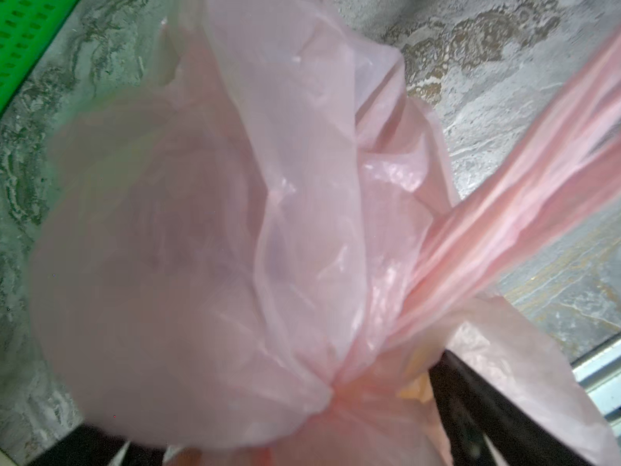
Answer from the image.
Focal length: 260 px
Relative to the camera, the spot at pixel column 566, row 330 sits at a depth of 181 mm.
The spot at pixel column 408, row 88 lies at roughly 157 mm from the camera.
The spot at pixel column 417, row 96 is at a depth of 157 mm.
The spot at pixel column 0, row 275 appears at a camera distance of 214 mm.
